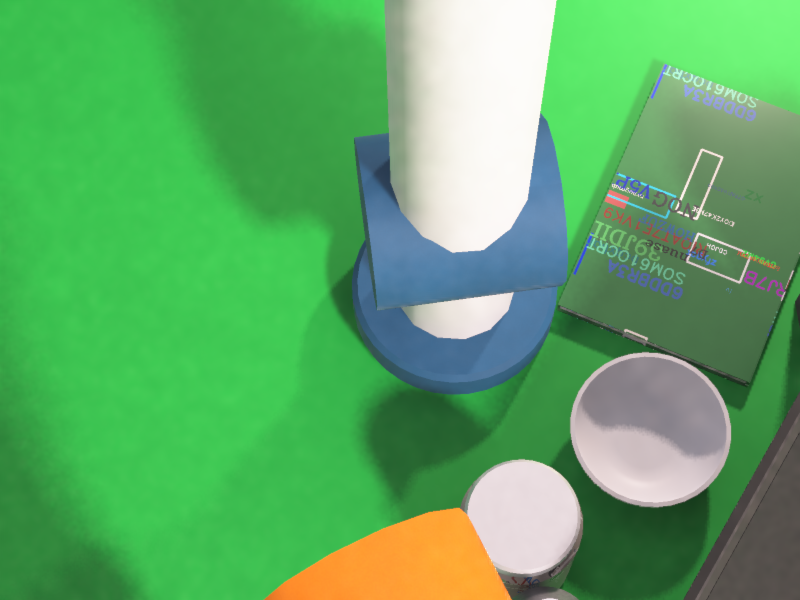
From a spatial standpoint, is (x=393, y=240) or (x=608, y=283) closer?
(x=393, y=240)

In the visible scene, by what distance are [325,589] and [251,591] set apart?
544 mm

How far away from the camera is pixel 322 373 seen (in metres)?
1.176

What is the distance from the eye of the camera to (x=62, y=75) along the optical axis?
126.0cm

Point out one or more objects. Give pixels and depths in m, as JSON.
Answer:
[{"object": "book", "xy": [696, 228], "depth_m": 1.200}]

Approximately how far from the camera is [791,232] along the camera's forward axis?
1198mm

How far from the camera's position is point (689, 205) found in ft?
3.956

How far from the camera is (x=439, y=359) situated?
114.2cm

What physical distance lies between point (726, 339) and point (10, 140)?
0.535 metres

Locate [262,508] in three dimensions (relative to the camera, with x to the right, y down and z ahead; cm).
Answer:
(-9.3, 14.0, 114.2)

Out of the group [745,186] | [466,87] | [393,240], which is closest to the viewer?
[466,87]

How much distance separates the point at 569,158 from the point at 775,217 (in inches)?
6.01

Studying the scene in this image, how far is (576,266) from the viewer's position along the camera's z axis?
1.190 meters

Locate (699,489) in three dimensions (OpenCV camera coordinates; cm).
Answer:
(19.6, 12.4, 111.3)

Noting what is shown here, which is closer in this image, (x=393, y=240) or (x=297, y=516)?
(x=393, y=240)

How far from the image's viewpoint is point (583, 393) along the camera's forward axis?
1.138 m

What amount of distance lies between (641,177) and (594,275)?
8.4cm

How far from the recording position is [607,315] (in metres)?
1.177
